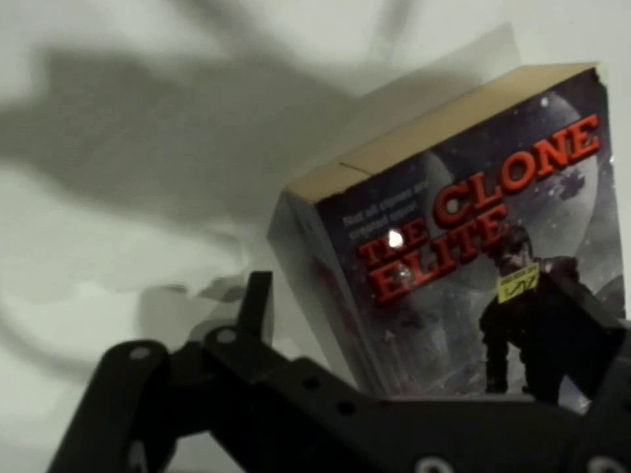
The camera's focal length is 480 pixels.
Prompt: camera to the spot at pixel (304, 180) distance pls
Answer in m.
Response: Its depth is about 0.162 m.

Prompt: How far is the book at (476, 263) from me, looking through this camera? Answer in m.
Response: The depth is 0.167 m.

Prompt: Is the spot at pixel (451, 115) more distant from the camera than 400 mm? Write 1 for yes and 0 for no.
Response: 0

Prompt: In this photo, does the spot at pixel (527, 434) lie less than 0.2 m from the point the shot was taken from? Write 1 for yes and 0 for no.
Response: 1

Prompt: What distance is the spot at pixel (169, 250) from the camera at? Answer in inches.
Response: The camera is 6.1 in from the spot at pixel (169, 250).

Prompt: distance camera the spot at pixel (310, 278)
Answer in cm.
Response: Somewhere near 17.6 cm.

